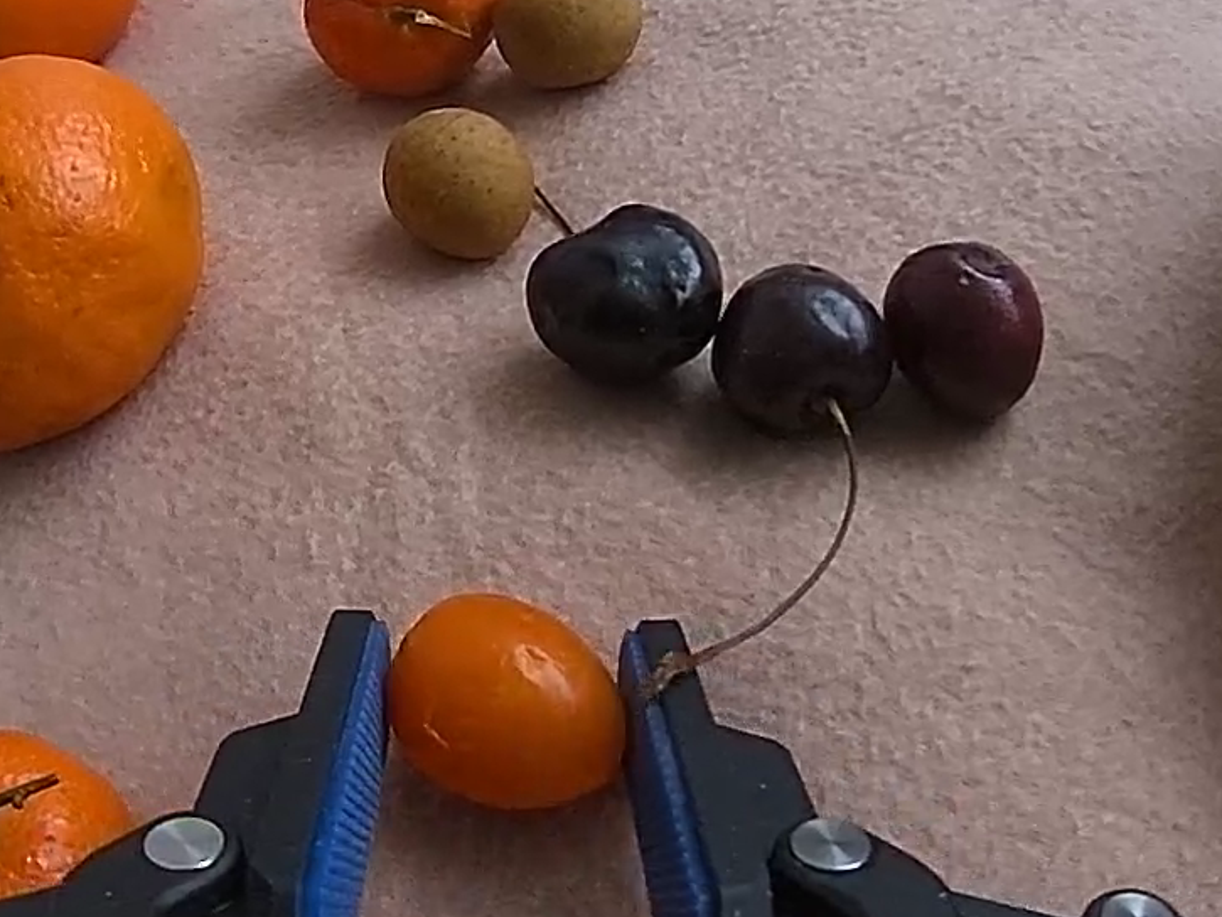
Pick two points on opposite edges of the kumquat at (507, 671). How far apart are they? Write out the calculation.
True size ≈ 2.5 cm
Edge pixels: (507, 595), (507, 813)
Size in the image = 813 - 595 = 218 px
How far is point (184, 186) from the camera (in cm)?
16.9
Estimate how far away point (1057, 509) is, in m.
0.126
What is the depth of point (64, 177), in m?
0.148
